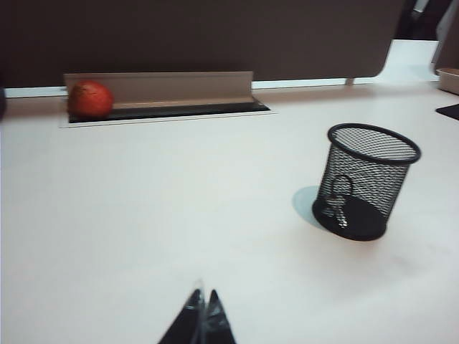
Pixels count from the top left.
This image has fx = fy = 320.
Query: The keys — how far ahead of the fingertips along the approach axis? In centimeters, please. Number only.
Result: 22.0
